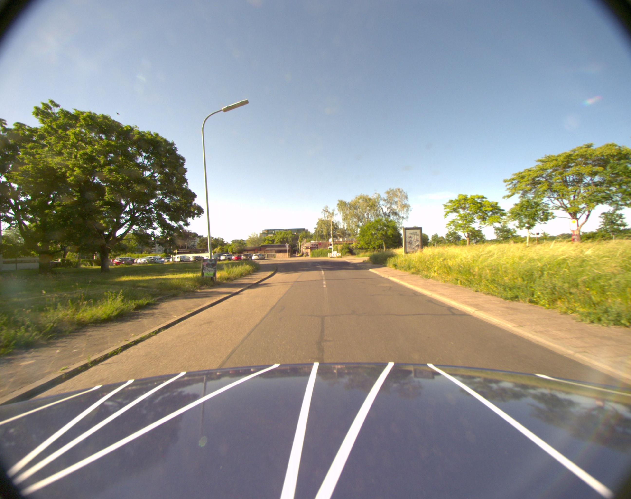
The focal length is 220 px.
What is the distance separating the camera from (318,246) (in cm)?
5378

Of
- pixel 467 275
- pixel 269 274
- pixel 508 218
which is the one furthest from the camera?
pixel 508 218

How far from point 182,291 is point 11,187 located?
28.8 m

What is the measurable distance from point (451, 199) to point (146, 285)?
4819 cm

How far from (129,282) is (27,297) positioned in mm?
4459

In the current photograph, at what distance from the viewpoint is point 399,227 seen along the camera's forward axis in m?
44.6

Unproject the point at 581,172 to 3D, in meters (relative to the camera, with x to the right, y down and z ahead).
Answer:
(25.95, -7.73, 21.69)

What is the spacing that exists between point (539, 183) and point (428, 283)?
32.7m

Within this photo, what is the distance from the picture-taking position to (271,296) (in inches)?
333

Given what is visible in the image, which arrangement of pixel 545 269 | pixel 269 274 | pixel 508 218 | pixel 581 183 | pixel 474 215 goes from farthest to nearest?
pixel 474 215, pixel 508 218, pixel 581 183, pixel 269 274, pixel 545 269

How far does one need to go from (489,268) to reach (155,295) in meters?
12.6

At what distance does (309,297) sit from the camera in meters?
7.83

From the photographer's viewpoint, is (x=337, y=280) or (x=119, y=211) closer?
(x=337, y=280)

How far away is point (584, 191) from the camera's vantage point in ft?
81.1

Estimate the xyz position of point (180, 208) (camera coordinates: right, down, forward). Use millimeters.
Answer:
(-12754, -4040, 20663)

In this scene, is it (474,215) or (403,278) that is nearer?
(403,278)

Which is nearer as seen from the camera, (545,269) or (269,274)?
(545,269)

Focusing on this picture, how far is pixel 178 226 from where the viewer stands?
20060 millimetres

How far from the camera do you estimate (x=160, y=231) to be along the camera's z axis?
18667 millimetres

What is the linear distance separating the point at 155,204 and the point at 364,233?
96.5 feet

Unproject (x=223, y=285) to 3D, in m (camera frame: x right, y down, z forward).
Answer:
(-4.77, 1.70, 11.36)

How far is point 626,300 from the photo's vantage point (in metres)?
4.02

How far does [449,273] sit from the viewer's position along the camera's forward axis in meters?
9.53
